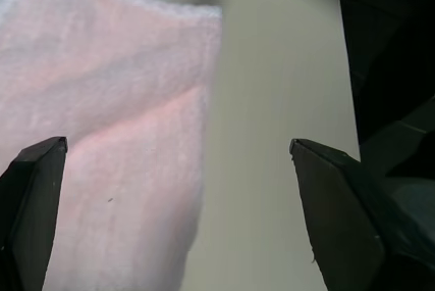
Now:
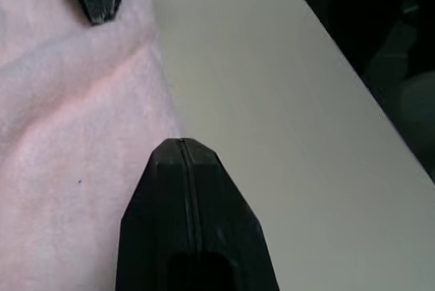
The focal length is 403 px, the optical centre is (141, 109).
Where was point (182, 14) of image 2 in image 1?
[240, 52]
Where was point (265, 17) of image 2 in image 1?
[310, 86]
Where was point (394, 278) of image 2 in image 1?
out of view
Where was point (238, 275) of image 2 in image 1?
on the gripper
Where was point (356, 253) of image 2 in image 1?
out of view
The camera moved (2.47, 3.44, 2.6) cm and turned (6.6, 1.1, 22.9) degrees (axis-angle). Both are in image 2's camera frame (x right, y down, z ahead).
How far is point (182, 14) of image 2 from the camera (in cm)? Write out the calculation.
Same point in image 1: (240, 52)
Lens distortion: small
Without the rotation = (240, 52) rotated by (-6.6, -1.1, -22.9) degrees = (210, 66)
Shift in y = 66 - 14 = 52 px
Pixels from centre = 66 - 109 = -43 px
Depth = (focal length × move down - pixels from centre × move ahead) / shift = (403 × 3.44 - (-43) × 2.6) / 52 = (1386.32 - (-111.8)) / 52 = 1498.12 / 52 = 28.8 cm
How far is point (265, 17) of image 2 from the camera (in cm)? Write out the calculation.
Same point in image 1: (310, 86)
Lens distortion: small
Without the rotation = (310, 86) rotated by (-6.6, -1.1, -22.9) degrees = (287, 70)
Shift in y = 70 - 17 = 53 px
Pixels from centre = 70 - 109 = -39 px
Depth = (focal length × move down - pixels from centre × move ahead) / shift = (403 × 3.44 - (-39) × 2.6) / 53 = (1386.32 - (-101.4)) / 53 = 1487.72 / 53 = 28.1 cm
